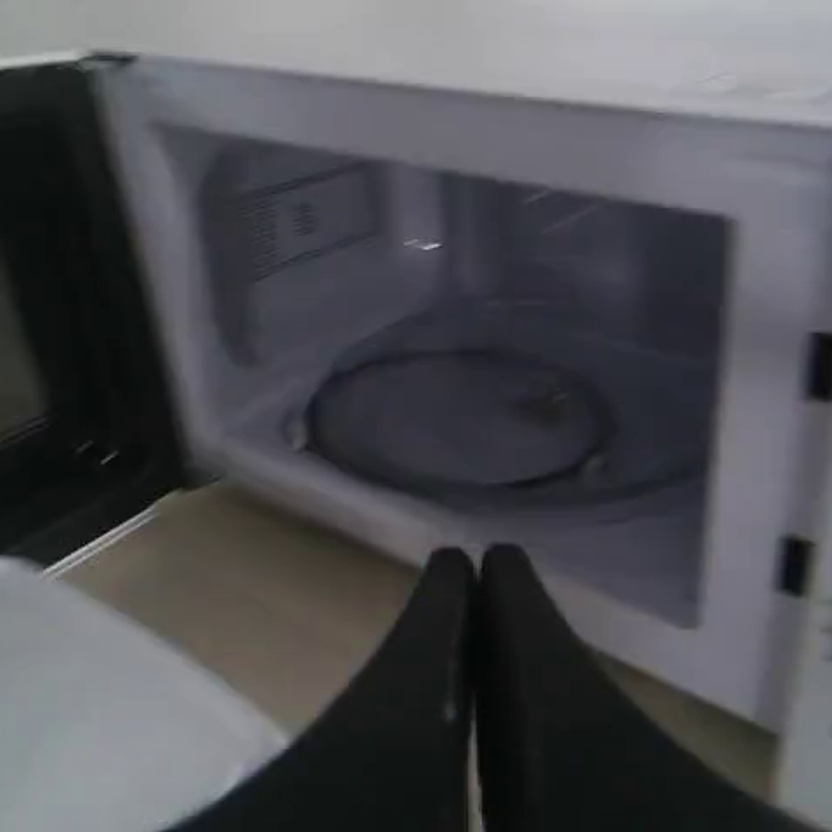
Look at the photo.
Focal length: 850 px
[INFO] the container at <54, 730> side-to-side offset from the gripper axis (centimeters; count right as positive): -14.3
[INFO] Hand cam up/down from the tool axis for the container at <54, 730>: down
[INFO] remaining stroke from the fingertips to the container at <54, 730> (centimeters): 13.2
